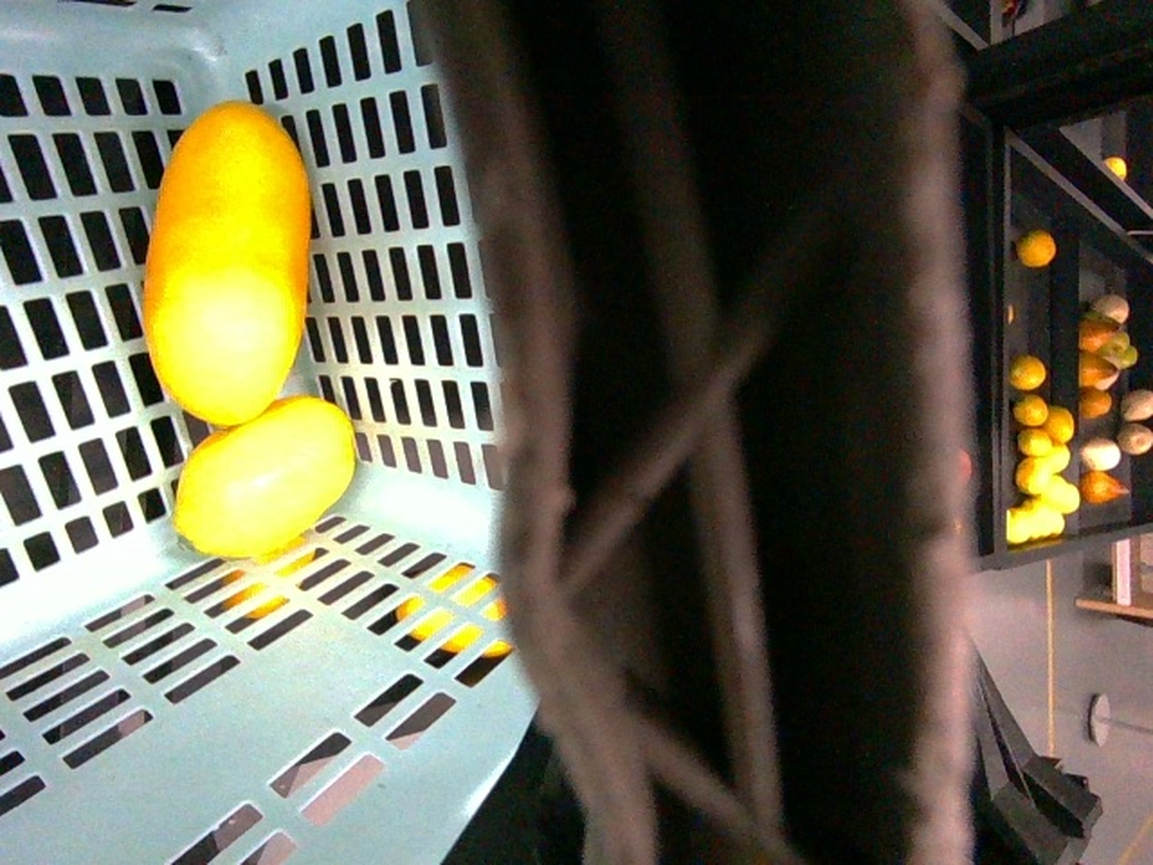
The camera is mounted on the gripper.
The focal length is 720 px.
What width must the gripper clear to close on the plumper lemon in mm?
54 mm
What's the real length of the plumper lemon, longest dimension in mm?
81 mm
Where along the depth axis is the yellow-orange mango, counting from the camera in mm?
251 mm
